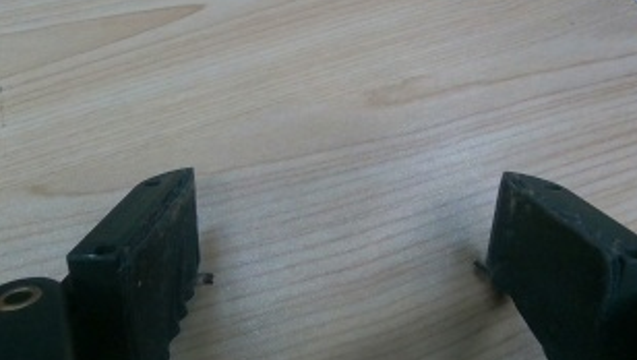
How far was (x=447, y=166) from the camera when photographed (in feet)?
0.387

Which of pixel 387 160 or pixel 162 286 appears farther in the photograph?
pixel 387 160

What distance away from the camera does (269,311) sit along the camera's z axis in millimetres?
98

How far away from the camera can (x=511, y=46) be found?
14.0 cm

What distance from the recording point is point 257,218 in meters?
0.109

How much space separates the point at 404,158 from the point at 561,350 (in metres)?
0.060

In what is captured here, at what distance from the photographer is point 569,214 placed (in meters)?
0.073

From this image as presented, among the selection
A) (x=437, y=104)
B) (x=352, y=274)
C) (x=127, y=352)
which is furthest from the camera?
(x=437, y=104)

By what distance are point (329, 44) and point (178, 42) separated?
1.83 inches

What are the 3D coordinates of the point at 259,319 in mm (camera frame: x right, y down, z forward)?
(-13, 31, 97)

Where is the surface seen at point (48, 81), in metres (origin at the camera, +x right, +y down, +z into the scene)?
(-0.079, -0.029, 0.128)

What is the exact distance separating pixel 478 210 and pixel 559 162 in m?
0.028

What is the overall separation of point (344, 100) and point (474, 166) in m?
0.040

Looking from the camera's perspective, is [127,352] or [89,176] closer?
[127,352]

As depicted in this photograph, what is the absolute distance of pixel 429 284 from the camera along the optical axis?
0.336 feet

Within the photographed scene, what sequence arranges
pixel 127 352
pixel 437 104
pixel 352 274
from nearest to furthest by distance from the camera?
pixel 127 352 < pixel 352 274 < pixel 437 104

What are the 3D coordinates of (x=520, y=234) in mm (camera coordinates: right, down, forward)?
(37, 10, 83)

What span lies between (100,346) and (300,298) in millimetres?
47

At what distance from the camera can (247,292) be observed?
10.0 cm

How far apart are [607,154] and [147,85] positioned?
0.128 metres

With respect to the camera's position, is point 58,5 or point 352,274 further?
point 58,5

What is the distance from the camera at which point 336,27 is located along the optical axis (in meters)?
0.142

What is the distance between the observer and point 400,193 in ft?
0.373
